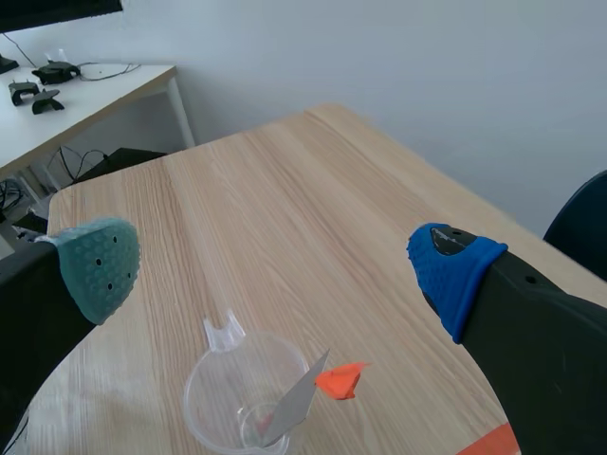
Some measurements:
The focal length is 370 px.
What distance separates point 439,385 from the plate near 295,410?
(1) 0.301 m
(2) 0.555 m
(3) 0.088 m
(4) 0.163 m

4

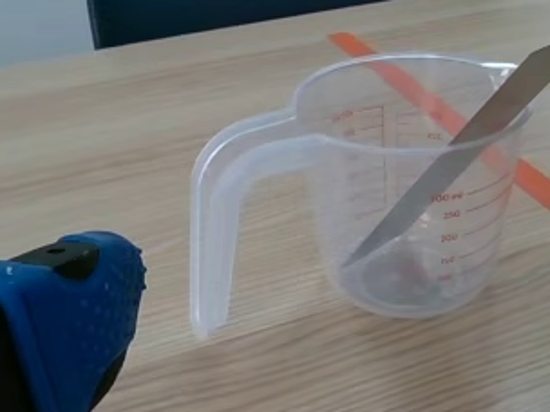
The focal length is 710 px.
What distance separates the metal plate near 473,138 from point 187,329?
(1) 0.144 m
(2) 0.067 m
(3) 0.015 m
(4) 0.031 m

1

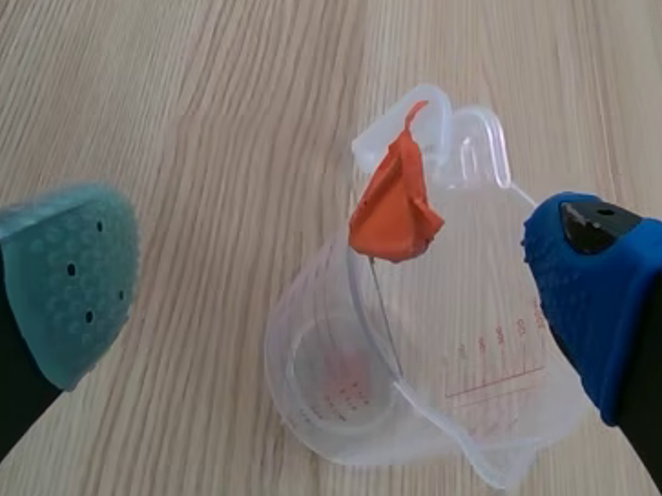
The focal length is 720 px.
What distance separates point 498,161 from point 81,28?
(1) 0.098 m
(2) 0.174 m

2

